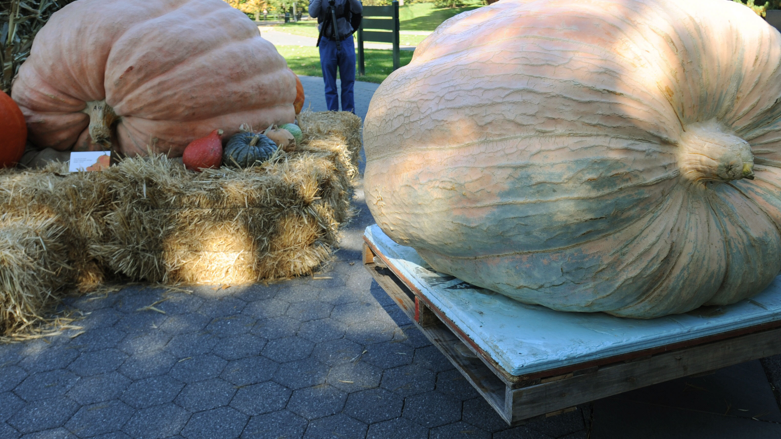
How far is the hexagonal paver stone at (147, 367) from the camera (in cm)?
267.6
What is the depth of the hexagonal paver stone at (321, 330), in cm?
297.7
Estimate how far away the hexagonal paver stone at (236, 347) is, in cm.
282.8
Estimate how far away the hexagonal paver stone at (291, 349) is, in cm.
280.5
